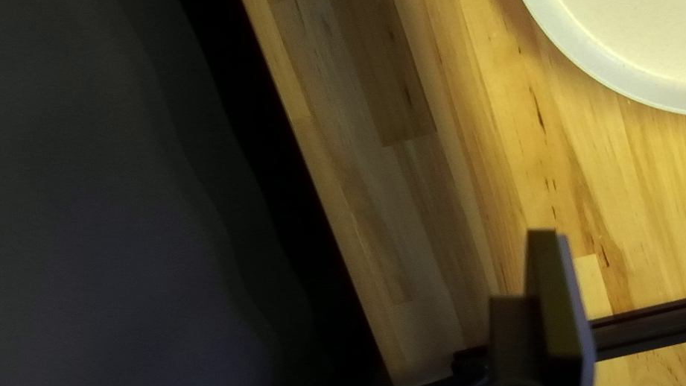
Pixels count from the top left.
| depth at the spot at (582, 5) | 42.5 cm |
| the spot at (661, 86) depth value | 42.4 cm |
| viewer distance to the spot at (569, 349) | 10.4 cm |
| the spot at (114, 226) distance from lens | 49.1 cm |
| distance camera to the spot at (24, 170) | 44.2 cm |
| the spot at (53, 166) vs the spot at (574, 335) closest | The spot at (574, 335) |
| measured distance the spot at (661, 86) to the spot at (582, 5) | 6.2 cm |
